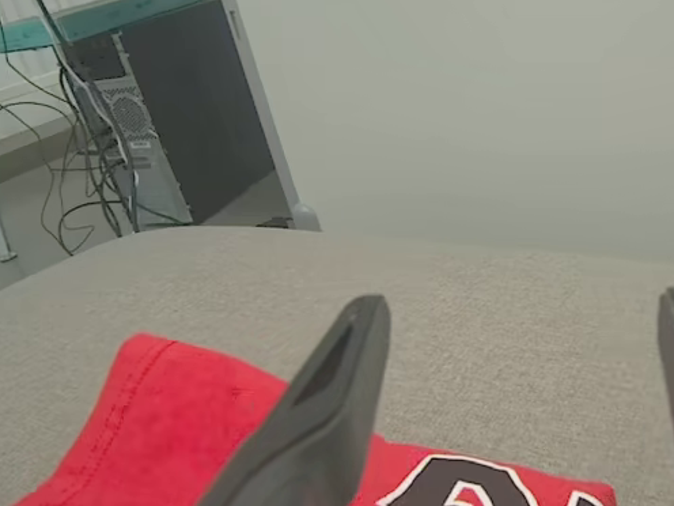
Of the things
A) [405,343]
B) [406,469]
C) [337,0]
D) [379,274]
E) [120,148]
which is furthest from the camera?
[120,148]

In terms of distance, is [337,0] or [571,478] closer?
[571,478]

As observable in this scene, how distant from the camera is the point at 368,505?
8.55 inches

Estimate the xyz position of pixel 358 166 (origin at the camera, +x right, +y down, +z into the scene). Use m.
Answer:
(0.028, -0.110, 0.879)

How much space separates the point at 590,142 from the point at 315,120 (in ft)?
1.214

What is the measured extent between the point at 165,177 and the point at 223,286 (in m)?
1.157

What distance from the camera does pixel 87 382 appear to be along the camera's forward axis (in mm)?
437

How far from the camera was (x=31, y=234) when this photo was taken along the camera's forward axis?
1.911m

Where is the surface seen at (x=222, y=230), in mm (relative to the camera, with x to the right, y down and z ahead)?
(-98, -20, 650)

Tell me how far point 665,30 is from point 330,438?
601mm

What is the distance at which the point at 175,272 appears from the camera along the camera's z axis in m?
0.569

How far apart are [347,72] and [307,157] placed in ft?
0.486

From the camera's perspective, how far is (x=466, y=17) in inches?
26.87

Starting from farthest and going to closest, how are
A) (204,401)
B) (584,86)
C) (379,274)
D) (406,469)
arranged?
(584,86) > (379,274) > (204,401) > (406,469)

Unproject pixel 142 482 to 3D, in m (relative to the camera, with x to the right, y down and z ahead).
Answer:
(-0.068, 0.083, 0.268)

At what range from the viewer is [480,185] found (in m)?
0.769

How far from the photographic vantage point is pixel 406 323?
15.40 inches

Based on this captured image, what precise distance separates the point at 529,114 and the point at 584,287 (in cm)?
35.3

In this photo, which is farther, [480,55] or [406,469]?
[480,55]

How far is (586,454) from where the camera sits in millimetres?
256

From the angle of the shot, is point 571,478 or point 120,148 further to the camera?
point 120,148

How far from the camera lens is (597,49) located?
0.607 meters

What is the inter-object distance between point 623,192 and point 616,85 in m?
0.115
